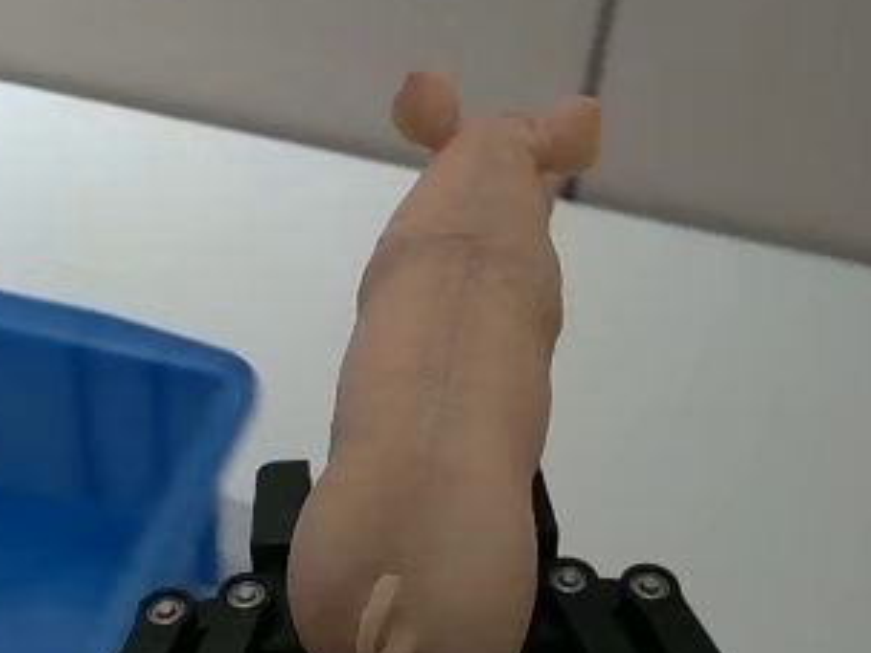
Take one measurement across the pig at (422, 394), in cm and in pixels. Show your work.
True size ~ 2.8 cm
Endpoints: (340, 380), (550, 417)
Size in pixels = sqrt((550 - 340)**2 + (417 - 380)**2) = 213 px
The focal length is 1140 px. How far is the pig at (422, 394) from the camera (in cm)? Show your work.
Distance from the camera = focal length * true size / size in pixels = 1140 * 2.8 / 213 = 15.0 cm
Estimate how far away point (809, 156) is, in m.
0.484
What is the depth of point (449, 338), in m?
0.150
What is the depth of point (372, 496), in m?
0.139
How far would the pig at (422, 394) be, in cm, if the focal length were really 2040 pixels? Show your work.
Distance from the camera = focal length * true size / size in pixels = 2040 * 2.8 / 213 = 26.8 cm
